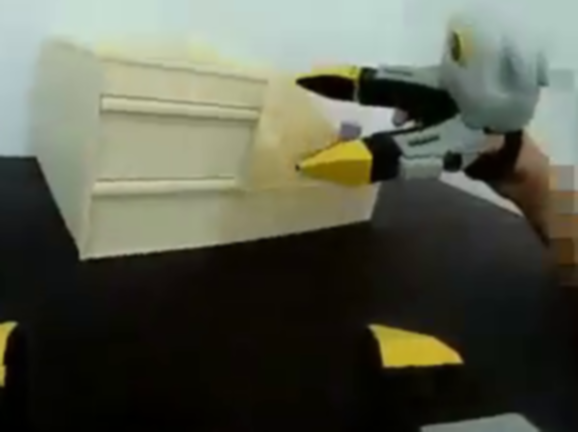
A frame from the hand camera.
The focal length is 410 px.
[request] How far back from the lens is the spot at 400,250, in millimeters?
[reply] 439 millimetres
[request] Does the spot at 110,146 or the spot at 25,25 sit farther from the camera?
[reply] The spot at 25,25
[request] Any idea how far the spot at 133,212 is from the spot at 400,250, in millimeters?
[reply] 289 millimetres
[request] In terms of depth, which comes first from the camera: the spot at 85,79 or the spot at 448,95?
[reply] The spot at 85,79
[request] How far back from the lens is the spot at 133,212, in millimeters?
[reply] 273 millimetres
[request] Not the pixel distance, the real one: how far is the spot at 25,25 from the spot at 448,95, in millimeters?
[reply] 425 millimetres
